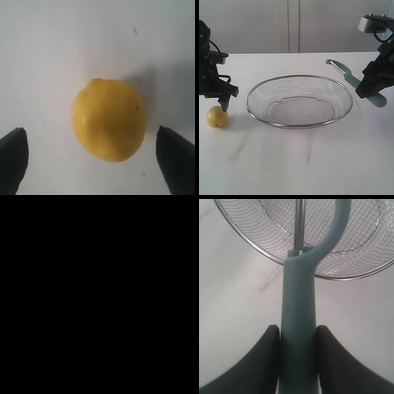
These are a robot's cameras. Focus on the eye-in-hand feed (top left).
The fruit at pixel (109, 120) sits 21 mm from the gripper's fingertips.
